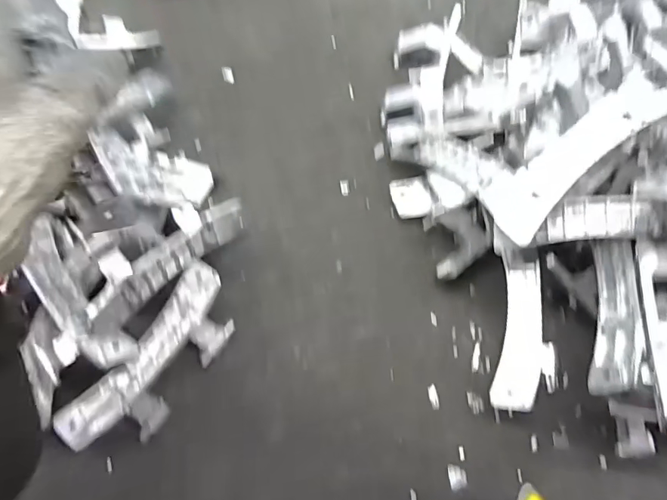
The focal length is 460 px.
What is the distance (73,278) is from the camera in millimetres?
369

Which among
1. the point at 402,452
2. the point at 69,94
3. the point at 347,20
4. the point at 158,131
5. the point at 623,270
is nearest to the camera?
the point at 69,94

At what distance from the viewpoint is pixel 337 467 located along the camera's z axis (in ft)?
1.168

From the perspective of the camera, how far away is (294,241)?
0.418 meters

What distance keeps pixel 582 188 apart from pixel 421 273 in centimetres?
14.8

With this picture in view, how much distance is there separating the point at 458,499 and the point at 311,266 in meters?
0.219

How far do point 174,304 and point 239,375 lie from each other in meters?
0.081

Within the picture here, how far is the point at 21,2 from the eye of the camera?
0.240 meters

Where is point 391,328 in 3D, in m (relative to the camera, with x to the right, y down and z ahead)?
(0.050, 0.067, 0.390)

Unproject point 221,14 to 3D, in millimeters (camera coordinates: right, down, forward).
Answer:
(-124, -262, 509)

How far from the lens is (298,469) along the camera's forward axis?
356 mm

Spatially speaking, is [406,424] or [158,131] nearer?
[406,424]

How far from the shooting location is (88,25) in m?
0.472

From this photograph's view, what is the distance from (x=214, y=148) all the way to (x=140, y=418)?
253 mm

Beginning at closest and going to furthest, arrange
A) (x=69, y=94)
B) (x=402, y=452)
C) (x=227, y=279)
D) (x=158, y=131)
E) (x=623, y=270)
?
1. (x=69, y=94)
2. (x=623, y=270)
3. (x=402, y=452)
4. (x=227, y=279)
5. (x=158, y=131)

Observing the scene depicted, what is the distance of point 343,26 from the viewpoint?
49.8cm

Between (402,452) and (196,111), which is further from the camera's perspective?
(196,111)

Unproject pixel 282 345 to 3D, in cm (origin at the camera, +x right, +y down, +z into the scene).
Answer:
(-4.3, 8.1, 38.7)

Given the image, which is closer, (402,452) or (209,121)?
(402,452)

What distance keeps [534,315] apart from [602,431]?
11.0 cm

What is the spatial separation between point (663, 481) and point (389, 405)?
0.220 meters

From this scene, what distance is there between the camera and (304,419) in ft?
1.204

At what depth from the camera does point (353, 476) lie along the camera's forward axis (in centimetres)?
35.4
